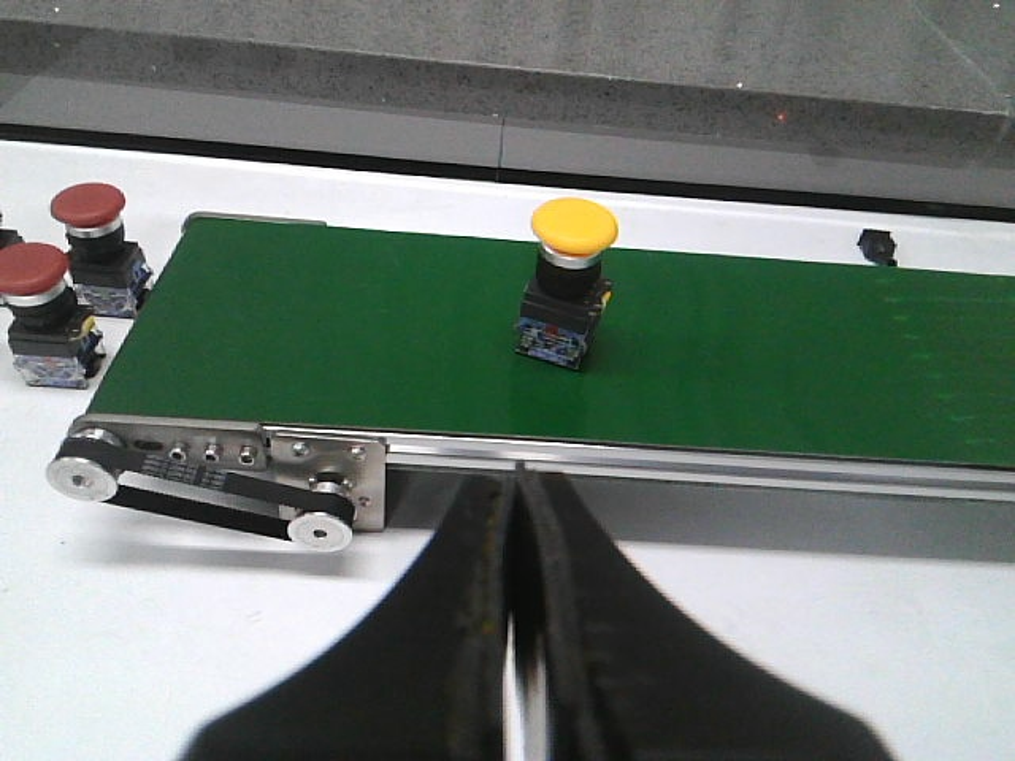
If a spotlight sweeping sideways lit the red button at column 89, row 205 first and then the yellow button at column 573, row 225, which way was it moving, right or left? Answer: Right
Starting from the middle of the photo, should the arm slide right or left to touch the red button at column 89, row 205? Answer: Left
